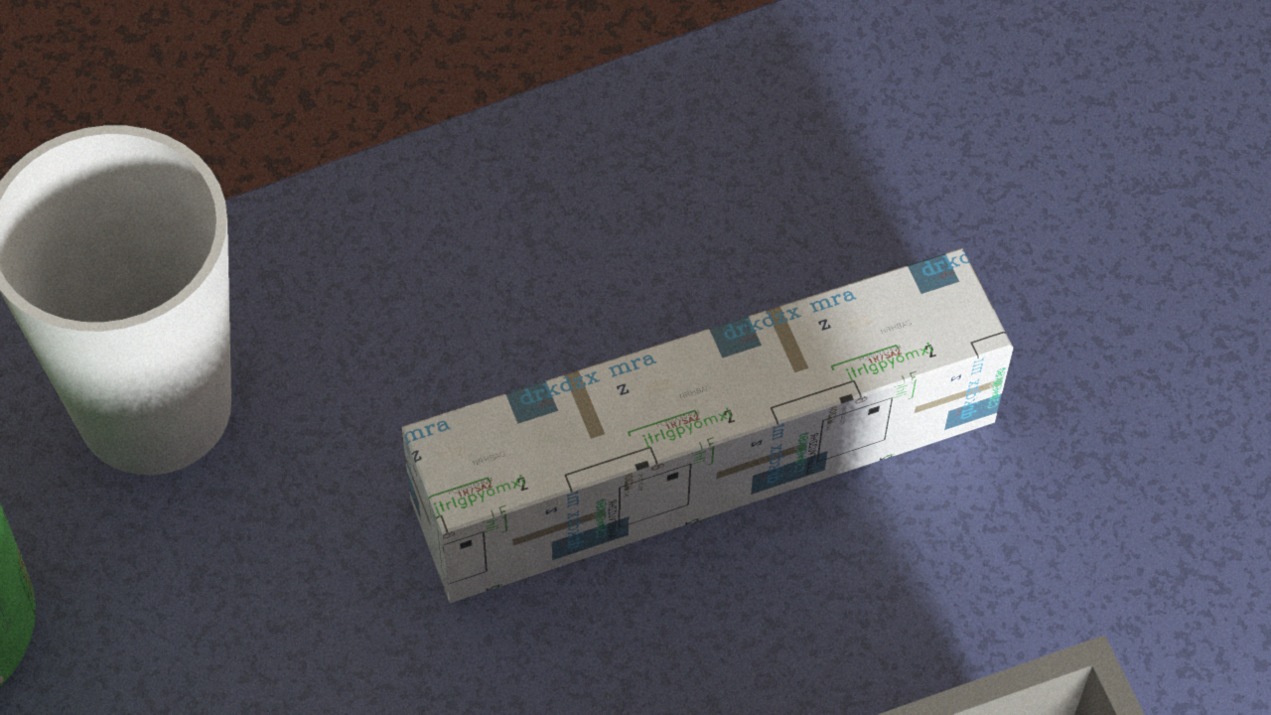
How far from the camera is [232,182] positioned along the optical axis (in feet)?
5.67

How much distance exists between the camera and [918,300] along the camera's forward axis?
0.87 meters

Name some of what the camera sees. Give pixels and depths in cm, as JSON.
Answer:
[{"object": "cup", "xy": [121, 260], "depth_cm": 88.0}]

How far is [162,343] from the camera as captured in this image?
817mm

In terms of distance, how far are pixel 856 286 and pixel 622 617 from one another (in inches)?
4.83

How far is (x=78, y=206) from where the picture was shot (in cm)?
85.3

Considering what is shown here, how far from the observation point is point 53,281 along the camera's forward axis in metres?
0.86

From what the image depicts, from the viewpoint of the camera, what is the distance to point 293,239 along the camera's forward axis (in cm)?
94.0

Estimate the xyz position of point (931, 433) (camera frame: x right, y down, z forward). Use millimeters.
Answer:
(92, 24, 898)

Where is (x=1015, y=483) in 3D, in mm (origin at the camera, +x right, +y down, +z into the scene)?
(118, 39, 898)

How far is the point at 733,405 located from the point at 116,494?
0.20m

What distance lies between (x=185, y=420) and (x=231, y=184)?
2.867 feet

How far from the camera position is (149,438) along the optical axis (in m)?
0.87

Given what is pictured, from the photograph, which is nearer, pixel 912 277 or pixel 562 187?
pixel 912 277

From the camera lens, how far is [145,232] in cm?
87.0

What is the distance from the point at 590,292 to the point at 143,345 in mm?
172

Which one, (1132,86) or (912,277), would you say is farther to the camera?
(1132,86)
